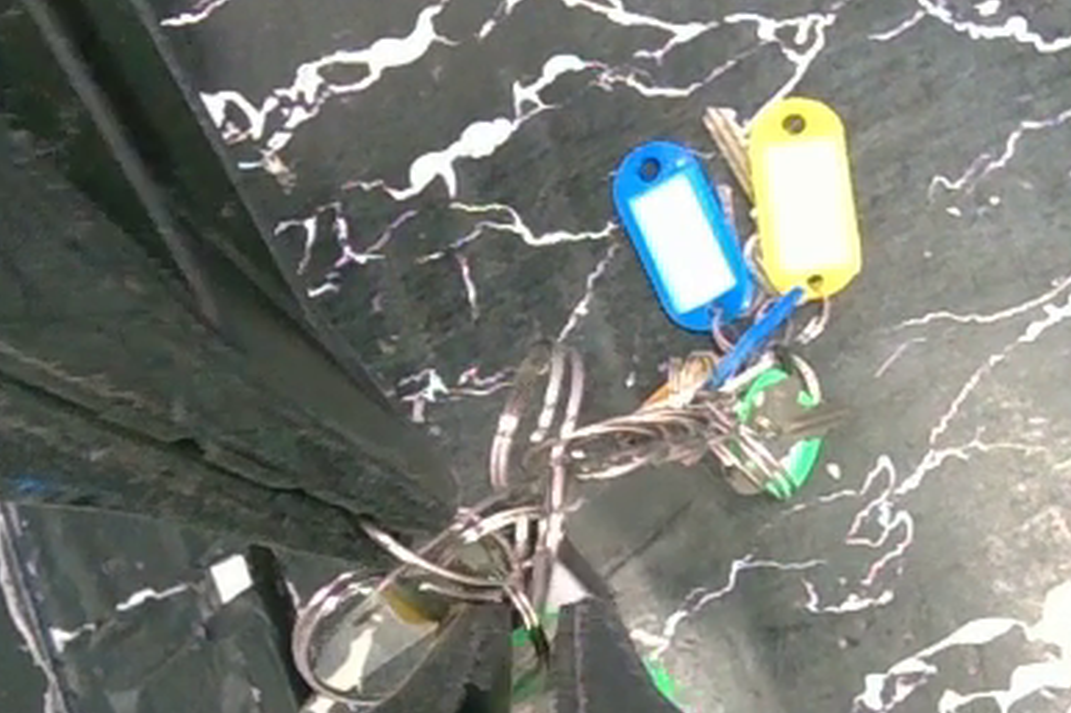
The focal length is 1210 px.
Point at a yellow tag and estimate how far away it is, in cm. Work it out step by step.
Location: (800, 156)
Edge pixels: (797, 97), (813, 296)
Size in the image = sqrt((813 - 797)^2 + (296 - 97)^2) = 200 px
Actual size ≈ 4.7 cm
Distance = focal length * actual size / size in the image = 1210 * 4.7 / 200 = 28.4 cm
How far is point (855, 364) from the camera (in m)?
0.281
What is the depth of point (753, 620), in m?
0.283
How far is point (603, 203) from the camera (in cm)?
29.6
